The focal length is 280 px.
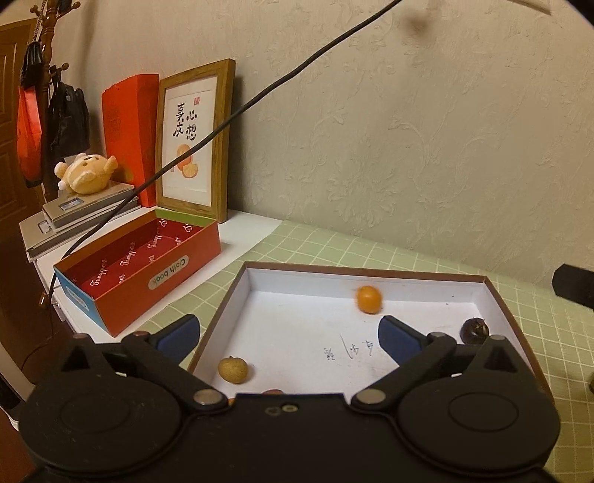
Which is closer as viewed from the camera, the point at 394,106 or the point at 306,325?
the point at 306,325

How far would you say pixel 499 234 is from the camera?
0.37 m

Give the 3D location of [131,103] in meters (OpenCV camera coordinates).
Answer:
(-0.402, -0.371, 0.538)

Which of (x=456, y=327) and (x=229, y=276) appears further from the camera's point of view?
(x=229, y=276)

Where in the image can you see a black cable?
(260, 97)

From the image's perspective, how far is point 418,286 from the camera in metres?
0.32

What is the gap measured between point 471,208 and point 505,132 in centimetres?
14.5

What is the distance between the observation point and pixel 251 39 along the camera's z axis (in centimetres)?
43.1

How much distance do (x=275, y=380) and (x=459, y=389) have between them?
21.2 cm

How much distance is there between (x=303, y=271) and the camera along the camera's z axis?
33.7 centimetres

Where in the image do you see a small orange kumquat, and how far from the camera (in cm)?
(368,299), 30.9 cm

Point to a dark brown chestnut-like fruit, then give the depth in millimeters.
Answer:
(475, 330), 251 millimeters

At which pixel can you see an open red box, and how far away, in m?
(163,275), 0.338 m

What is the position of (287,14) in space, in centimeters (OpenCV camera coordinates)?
(-0.8, -44.0, 37.4)

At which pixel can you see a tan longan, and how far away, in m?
[233,369], 0.225 m

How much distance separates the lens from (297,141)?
494 millimetres

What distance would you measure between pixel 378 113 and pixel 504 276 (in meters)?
0.35

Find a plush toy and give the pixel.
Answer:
(87, 173)

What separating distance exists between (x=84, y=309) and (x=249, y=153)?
433 mm

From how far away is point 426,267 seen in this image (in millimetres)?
397

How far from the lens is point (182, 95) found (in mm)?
523

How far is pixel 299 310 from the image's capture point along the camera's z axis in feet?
1.07
